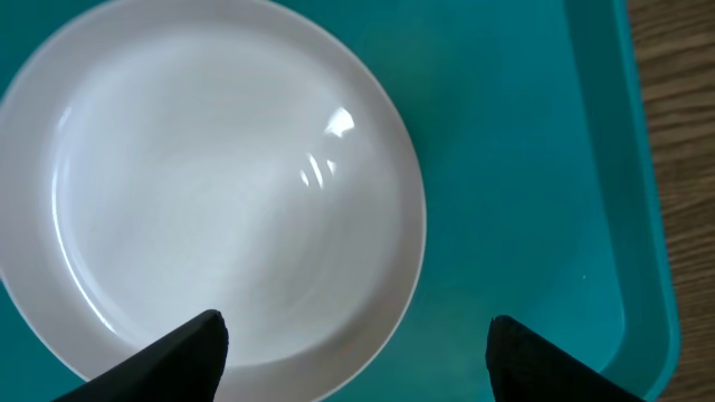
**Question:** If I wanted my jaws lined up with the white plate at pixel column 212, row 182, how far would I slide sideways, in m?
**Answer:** left: 0.067m

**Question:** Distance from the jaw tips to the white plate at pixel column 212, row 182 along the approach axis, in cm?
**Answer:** 8.3cm

